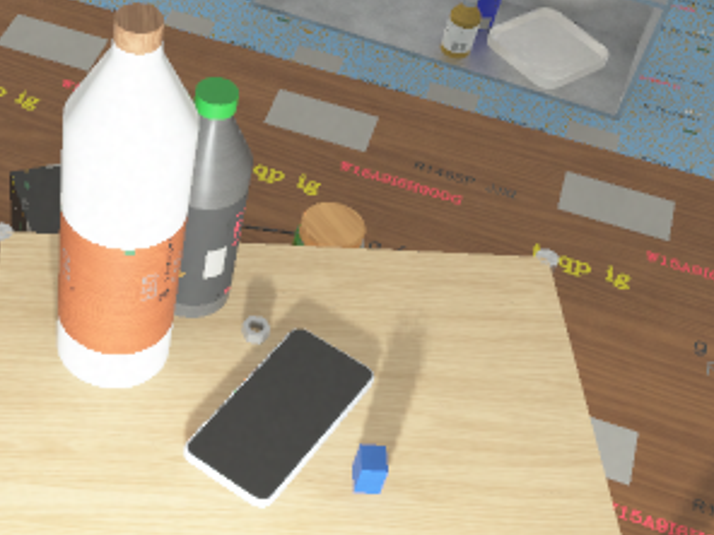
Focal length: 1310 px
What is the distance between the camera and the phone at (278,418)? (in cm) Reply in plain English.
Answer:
Somewhere near 97.8 cm.
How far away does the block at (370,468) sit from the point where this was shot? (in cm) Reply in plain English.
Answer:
Somewhere near 93.8 cm.
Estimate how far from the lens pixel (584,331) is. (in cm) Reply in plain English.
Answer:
Around 134.6 cm.
